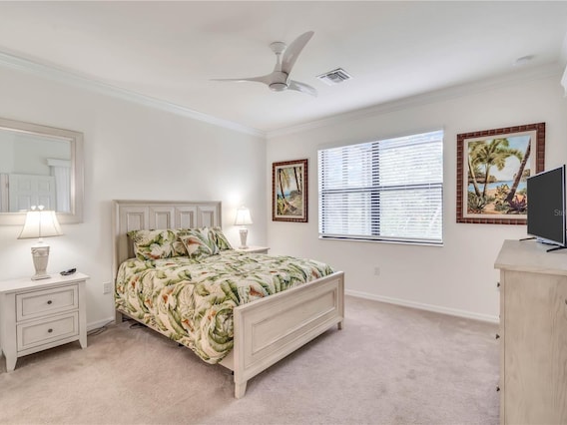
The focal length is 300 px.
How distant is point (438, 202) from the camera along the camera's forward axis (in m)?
3.77

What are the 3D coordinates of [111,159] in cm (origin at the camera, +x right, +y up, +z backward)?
(-195, 60, -334)

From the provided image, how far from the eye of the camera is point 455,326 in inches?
130

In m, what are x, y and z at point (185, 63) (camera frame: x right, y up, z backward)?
(-0.92, 1.40, -2.80)

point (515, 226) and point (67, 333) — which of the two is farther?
point (515, 226)

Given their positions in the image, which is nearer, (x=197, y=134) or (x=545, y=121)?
(x=545, y=121)

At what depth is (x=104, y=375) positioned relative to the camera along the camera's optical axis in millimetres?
2263

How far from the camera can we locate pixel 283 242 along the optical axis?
525 centimetres

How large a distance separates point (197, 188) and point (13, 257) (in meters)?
2.19

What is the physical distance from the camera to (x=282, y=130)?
17.1 feet

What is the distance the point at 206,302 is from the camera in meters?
2.15

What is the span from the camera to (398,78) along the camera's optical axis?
3.25 m

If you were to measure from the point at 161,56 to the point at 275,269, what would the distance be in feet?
7.09

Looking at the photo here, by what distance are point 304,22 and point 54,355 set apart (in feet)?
11.2

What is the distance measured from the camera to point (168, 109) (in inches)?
153

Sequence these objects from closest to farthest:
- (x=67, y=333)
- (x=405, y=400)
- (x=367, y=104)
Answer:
(x=405, y=400) < (x=67, y=333) < (x=367, y=104)

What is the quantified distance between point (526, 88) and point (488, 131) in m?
0.49

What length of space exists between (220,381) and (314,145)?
3635 millimetres

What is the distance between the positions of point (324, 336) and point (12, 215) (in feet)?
10.1

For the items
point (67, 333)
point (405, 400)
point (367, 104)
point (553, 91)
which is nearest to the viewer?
point (405, 400)

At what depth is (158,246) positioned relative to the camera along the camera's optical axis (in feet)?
10.8

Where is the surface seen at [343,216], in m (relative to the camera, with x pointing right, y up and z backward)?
(0.90, -0.07, -4.62)
